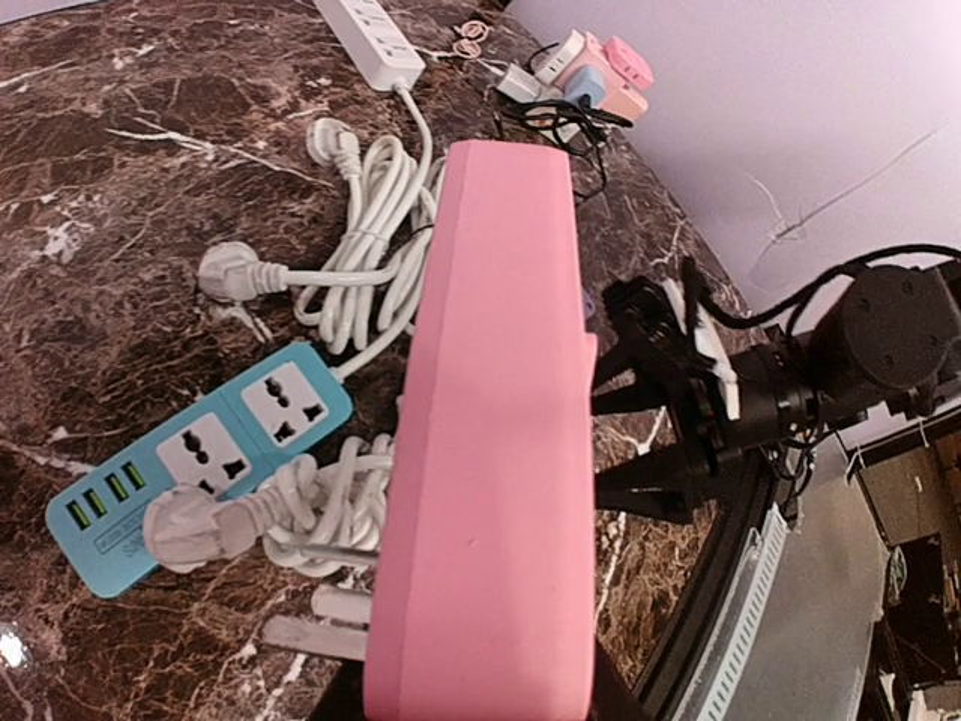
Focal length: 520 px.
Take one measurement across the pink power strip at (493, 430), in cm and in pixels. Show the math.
Physical size ≈ 3.0 cm
Edges: (398, 430), (590, 431)
Size in pixels = √((590 − 398)² + (431 − 430)²) = 192 px
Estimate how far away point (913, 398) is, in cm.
21.9
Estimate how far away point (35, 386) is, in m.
0.194
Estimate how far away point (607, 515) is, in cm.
36.7
